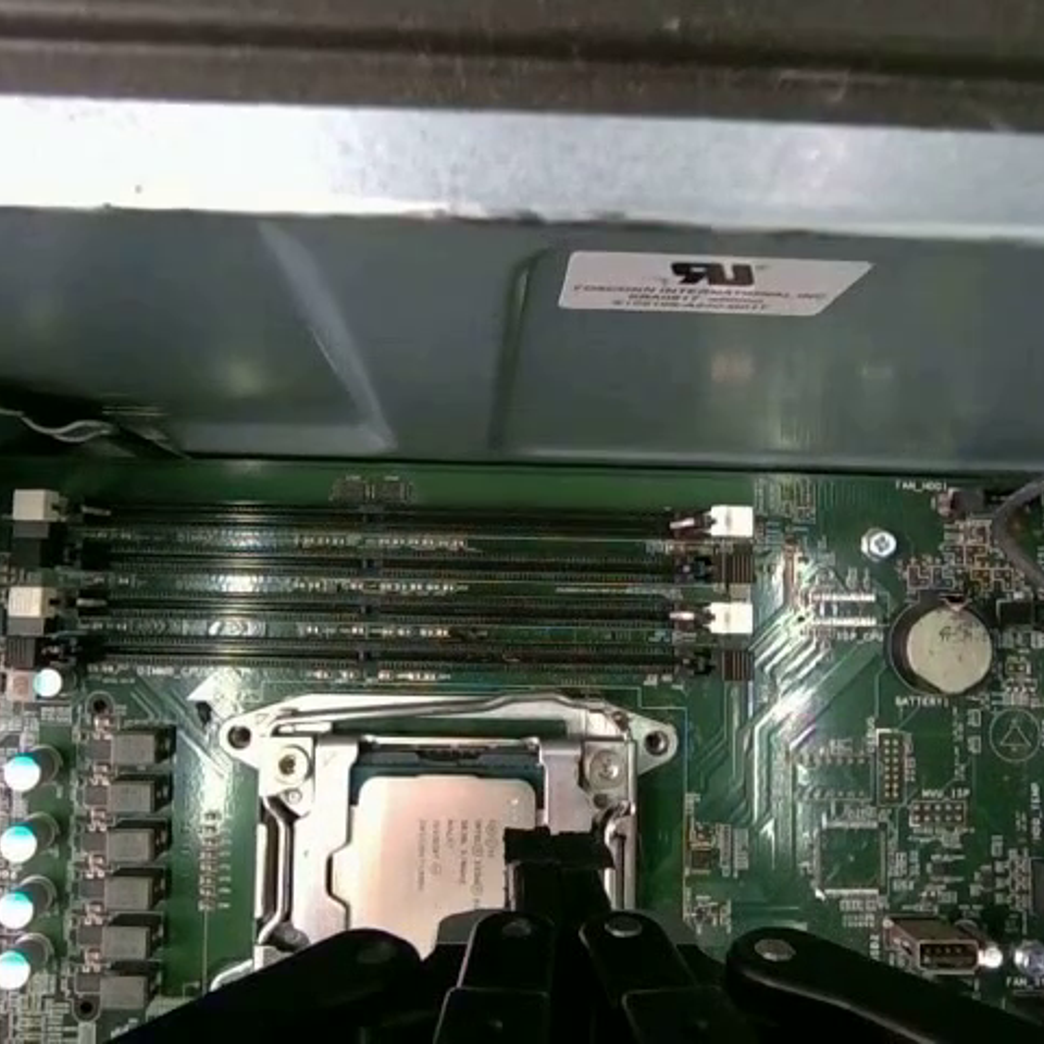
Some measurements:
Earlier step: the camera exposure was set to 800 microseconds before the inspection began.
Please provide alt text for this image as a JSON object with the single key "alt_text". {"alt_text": "A black gripper above a green computer motherboard inside a metal chassis"}
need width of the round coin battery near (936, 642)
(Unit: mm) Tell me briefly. Probably around 23 mm.
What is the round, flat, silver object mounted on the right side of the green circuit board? A coin cell battery
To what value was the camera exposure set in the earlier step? 800 microseconds
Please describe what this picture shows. A black robotic gripper is positioned over a green computer motherboard inside a metal case, with a processor in its socket, a row of memory slots and various electronic components visible.
